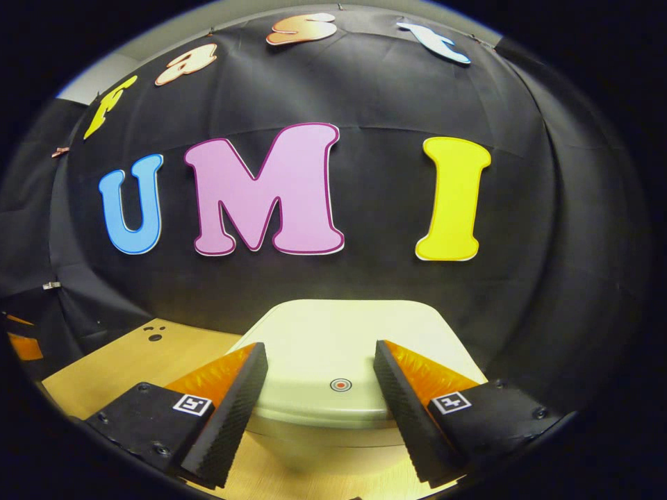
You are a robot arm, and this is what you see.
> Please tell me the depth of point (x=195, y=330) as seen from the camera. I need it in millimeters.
Around 623 mm
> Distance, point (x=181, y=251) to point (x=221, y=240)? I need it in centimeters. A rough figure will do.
Around 14 cm
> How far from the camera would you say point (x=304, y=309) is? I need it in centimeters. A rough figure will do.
Around 27 cm
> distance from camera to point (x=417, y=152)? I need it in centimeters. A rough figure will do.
Around 38 cm
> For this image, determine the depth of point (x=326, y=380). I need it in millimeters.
Around 126 mm
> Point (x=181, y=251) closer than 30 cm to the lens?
No
